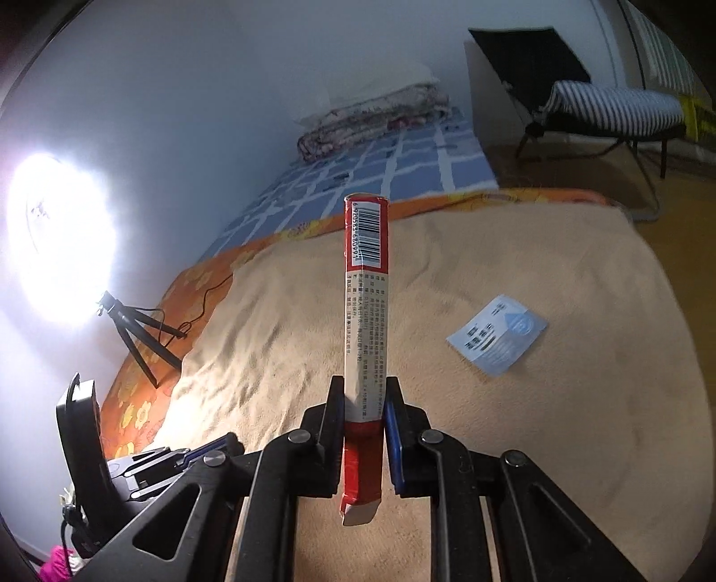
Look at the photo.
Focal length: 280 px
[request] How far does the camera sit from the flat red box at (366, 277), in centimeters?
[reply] It's about 10.9cm away.
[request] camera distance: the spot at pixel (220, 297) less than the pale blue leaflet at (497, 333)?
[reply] no
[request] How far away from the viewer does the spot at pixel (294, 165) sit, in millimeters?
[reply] The depth is 1296mm.
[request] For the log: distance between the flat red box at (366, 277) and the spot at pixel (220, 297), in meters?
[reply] That's roughly 0.500m.
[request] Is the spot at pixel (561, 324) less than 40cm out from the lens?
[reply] yes
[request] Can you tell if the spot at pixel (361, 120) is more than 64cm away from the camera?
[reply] yes
